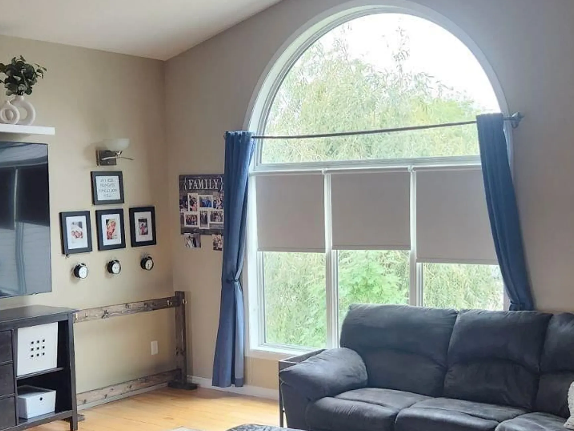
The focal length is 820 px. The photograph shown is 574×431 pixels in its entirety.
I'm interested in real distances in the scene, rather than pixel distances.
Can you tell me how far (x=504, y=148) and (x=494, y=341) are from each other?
4.08 feet

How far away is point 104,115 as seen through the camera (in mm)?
6666

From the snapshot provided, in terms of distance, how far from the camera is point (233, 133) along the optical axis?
655 cm

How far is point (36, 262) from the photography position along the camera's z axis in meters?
5.94

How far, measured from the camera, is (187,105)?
7.08 m

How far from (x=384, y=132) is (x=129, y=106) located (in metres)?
2.22

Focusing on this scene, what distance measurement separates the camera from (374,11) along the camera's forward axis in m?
6.09

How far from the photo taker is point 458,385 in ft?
16.1

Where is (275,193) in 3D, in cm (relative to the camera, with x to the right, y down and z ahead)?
(-9, -17, 658)

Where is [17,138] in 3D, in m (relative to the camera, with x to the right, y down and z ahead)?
(-1.93, -0.54, 6.02)

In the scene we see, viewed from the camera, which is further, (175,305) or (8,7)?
(175,305)

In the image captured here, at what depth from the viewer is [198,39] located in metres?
6.91

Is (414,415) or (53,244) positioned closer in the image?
(414,415)

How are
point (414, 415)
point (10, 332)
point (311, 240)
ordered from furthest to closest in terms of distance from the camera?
point (311, 240), point (10, 332), point (414, 415)

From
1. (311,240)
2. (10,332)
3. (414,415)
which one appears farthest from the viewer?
(311,240)

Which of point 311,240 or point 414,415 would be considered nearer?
point 414,415

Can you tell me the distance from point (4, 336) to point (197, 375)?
7.23ft

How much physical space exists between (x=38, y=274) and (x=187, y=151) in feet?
5.78

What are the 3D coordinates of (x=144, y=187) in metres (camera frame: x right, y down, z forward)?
(-1.20, -0.22, 7.01)

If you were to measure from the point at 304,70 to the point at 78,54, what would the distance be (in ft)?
5.70

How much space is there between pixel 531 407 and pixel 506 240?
114 centimetres

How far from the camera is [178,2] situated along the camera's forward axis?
6.06 meters

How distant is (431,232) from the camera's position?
571 cm
